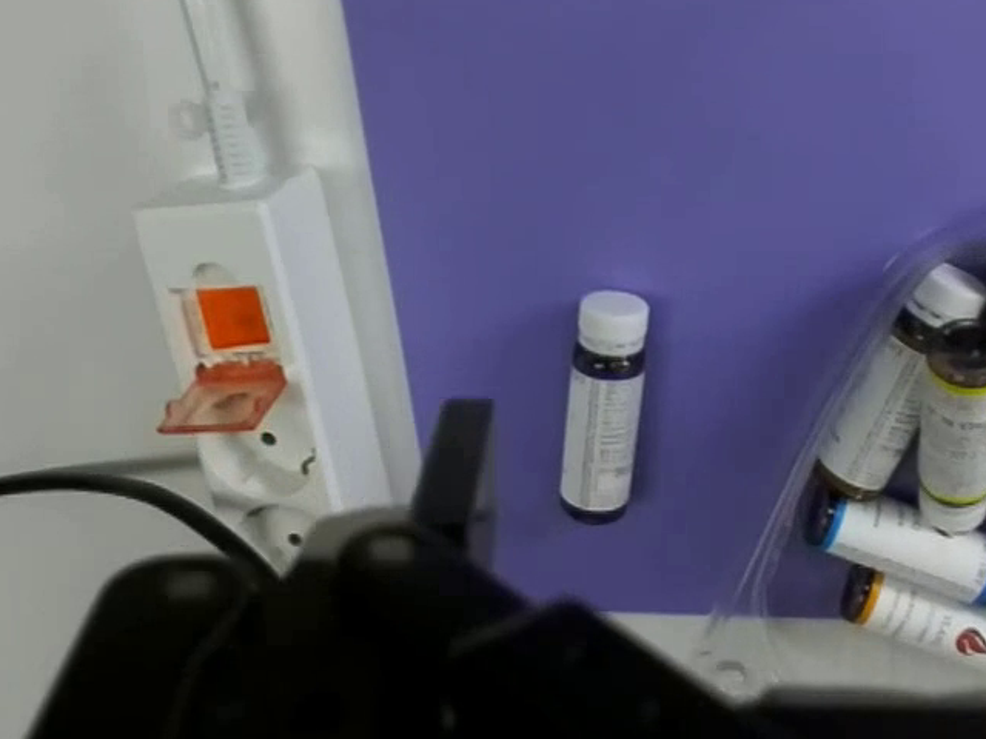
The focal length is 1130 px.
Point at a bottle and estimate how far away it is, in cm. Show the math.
Position in the image: (877, 414)
Opposite edges: (838, 491), (957, 269)
Apparent size = sqrt((957 - 838)**2 + (491 - 269)**2) = 252 px
Physical size ~ 8.0 cm
Distance = focal length * physical size / apparent size = 1130 * 8.0 / 252 = 35.9 cm
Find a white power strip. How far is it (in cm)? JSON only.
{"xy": [241, 253], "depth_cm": 34.8}
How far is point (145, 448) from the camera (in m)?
0.437
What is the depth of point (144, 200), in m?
0.393
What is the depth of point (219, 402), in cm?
35.9
